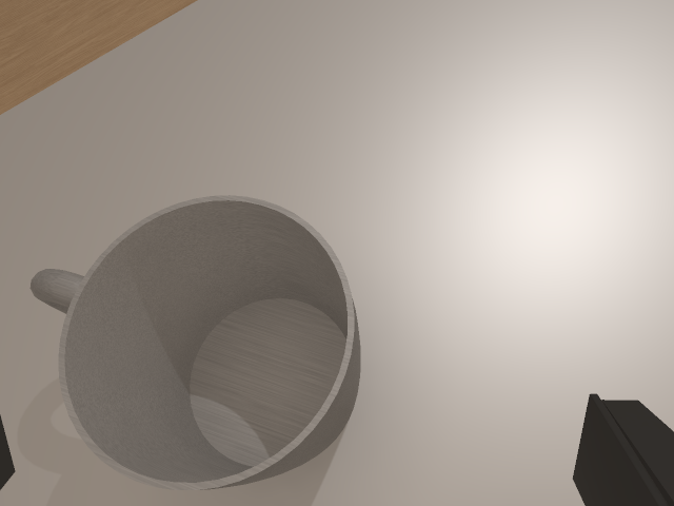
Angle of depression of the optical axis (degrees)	66
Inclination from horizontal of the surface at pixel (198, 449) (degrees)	83
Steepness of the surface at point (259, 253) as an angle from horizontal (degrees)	85
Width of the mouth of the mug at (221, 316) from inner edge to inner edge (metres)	0.074
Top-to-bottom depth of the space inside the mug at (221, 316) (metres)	0.072
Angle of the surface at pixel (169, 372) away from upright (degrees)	6
